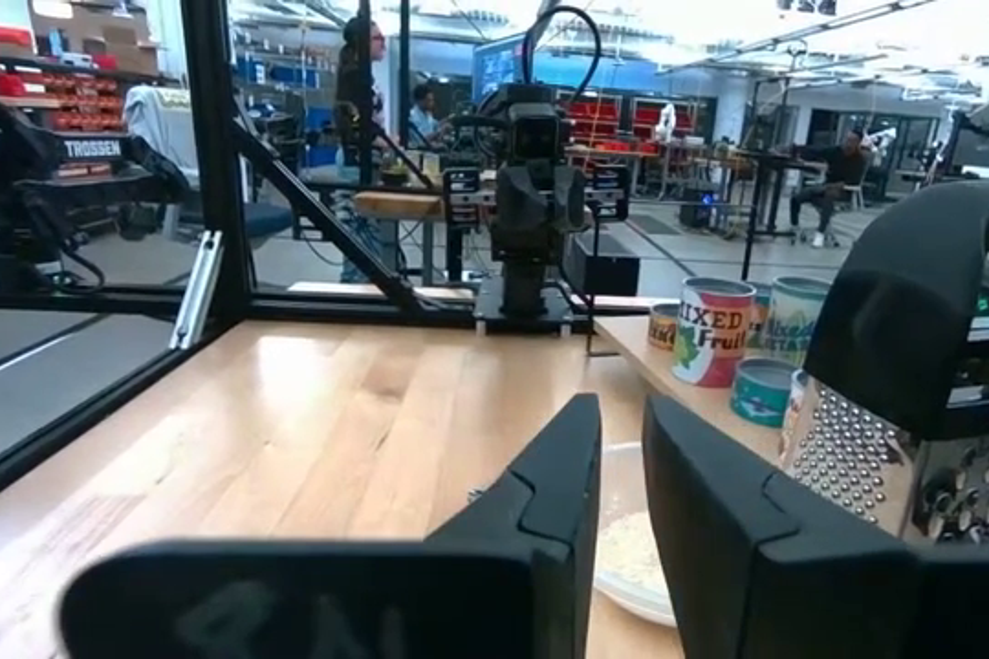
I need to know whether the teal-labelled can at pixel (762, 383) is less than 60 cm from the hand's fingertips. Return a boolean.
True

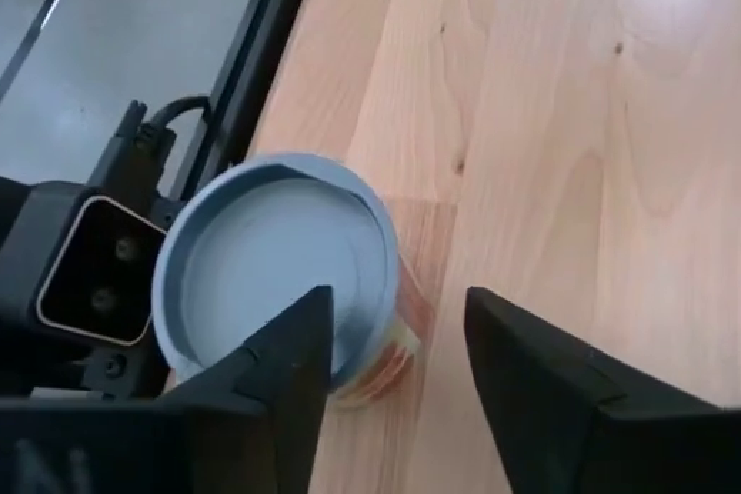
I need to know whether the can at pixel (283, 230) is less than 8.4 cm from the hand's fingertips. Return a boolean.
True

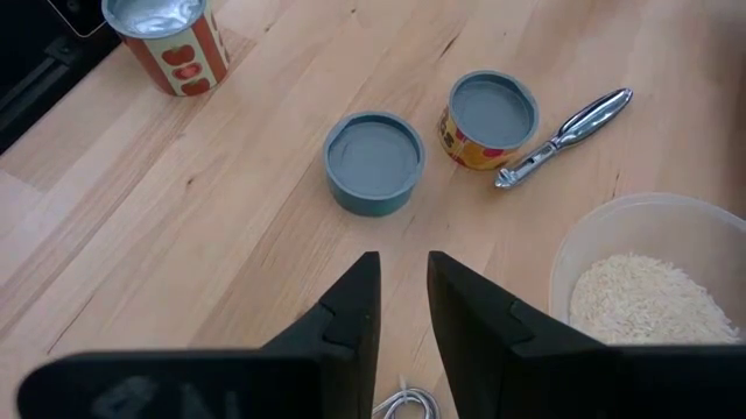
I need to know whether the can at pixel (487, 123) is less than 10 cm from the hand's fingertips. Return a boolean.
False

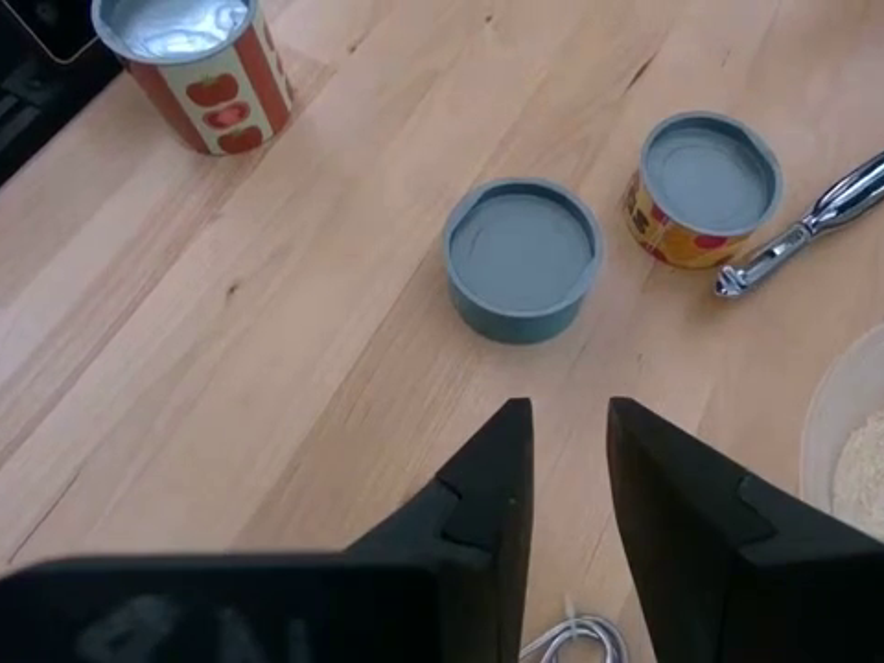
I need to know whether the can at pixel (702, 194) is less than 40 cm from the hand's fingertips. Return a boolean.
True

